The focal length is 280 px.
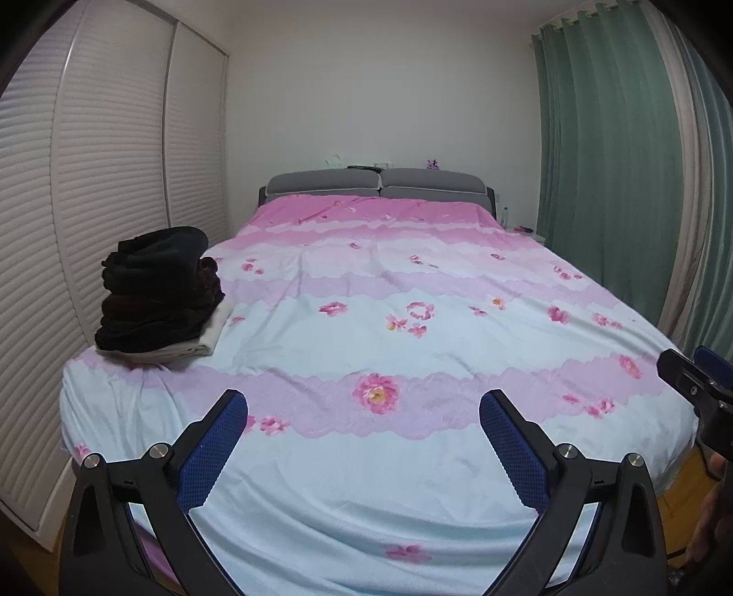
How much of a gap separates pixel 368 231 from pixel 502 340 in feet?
2.867

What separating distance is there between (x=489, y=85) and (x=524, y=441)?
113.32 inches

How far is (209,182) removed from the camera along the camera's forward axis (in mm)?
1914

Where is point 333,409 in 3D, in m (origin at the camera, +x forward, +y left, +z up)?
(0.427, 0.046, -0.154)

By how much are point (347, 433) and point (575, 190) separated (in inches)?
92.65

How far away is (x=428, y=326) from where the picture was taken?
59.4 centimetres

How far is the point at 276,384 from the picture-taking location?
46.5cm

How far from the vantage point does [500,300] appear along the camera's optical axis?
690 millimetres

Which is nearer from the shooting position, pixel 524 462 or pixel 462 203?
pixel 524 462

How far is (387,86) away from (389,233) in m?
1.730

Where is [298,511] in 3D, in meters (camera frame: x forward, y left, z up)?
(0.256, 0.074, -0.227)

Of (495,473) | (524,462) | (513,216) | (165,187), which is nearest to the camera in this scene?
(524,462)

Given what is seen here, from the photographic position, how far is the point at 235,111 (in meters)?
1.887

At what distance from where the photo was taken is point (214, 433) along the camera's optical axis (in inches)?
3.15

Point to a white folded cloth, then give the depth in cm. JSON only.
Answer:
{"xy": [206, 337], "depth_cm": 53.1}

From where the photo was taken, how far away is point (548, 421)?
0.371 meters

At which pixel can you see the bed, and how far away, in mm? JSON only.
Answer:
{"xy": [412, 482], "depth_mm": 308}

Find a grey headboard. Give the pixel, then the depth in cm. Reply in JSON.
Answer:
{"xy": [376, 184], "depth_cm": 204.4}

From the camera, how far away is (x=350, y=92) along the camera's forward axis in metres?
1.896

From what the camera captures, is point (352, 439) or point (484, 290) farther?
point (484, 290)
